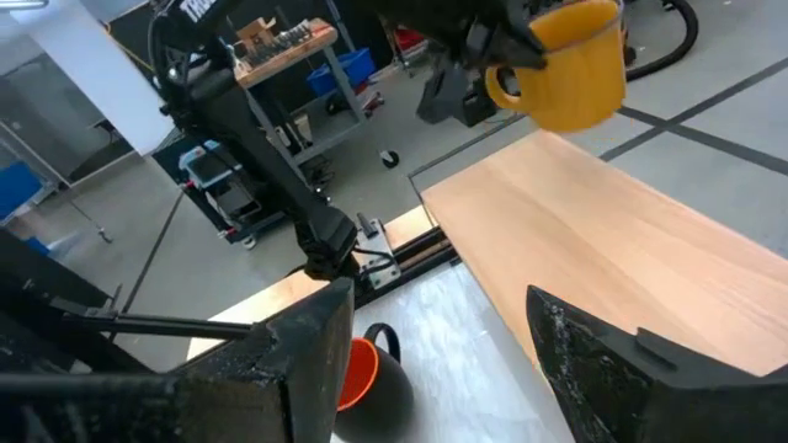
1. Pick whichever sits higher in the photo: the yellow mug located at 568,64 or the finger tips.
The yellow mug located at 568,64
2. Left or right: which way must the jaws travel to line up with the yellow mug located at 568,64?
Right
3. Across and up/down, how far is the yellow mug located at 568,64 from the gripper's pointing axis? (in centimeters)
Right 14.8 centimeters; up 6.5 centimeters
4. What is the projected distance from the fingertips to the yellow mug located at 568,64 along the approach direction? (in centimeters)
About 29.9 centimeters
